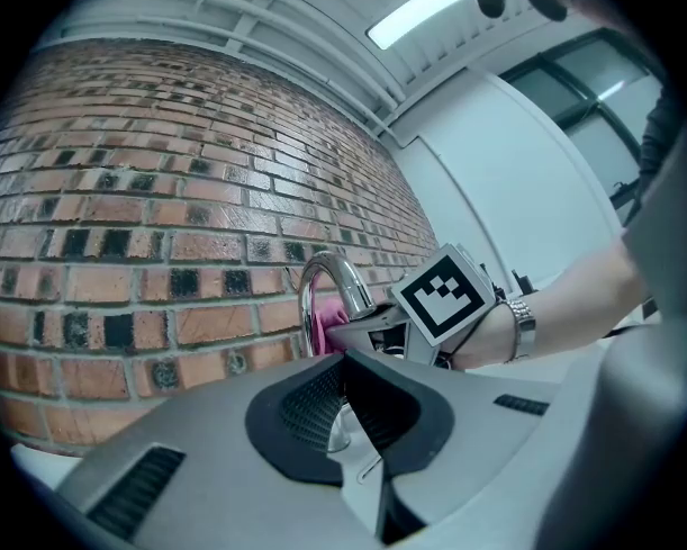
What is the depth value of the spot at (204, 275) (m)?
The camera is 0.213 metres from the spot at (204, 275).
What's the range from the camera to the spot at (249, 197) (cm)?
About 30.6 centimetres.
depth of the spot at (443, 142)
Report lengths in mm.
Approximately 1218 millimetres.
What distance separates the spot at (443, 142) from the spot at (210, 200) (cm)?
About 191.9 centimetres, straight-line.
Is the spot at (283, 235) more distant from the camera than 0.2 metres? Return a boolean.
true
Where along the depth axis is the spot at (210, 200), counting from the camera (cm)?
24.7 centimetres.
